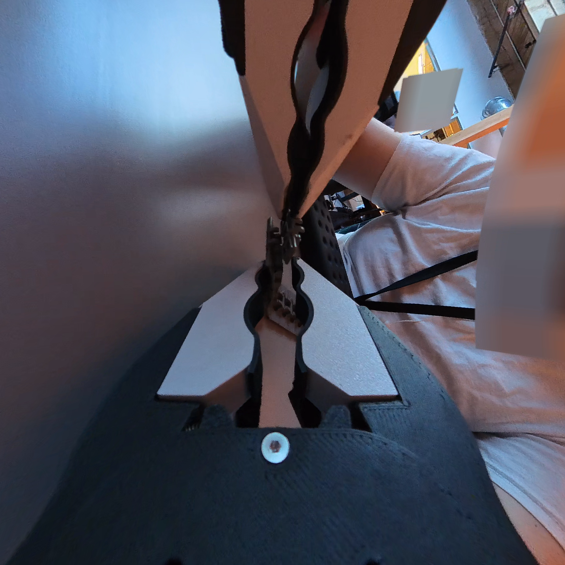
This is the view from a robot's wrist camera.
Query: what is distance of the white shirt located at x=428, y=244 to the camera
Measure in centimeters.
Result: 35.2 centimeters
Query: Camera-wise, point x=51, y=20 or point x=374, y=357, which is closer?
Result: Point x=374, y=357
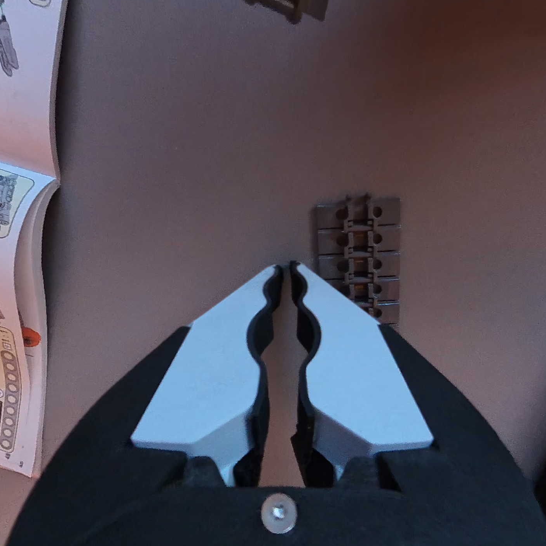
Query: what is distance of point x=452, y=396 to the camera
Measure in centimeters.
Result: 7.0 centimeters
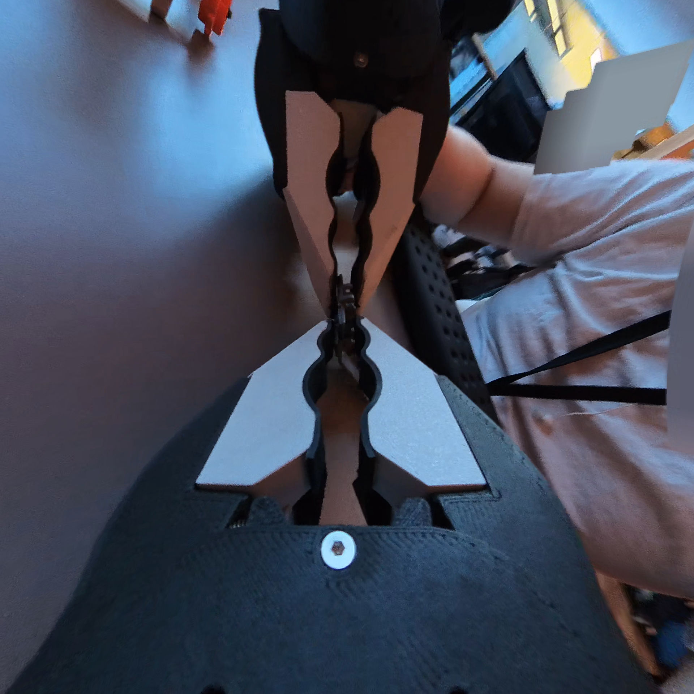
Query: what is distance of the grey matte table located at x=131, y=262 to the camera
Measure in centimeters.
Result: 12.1 centimeters
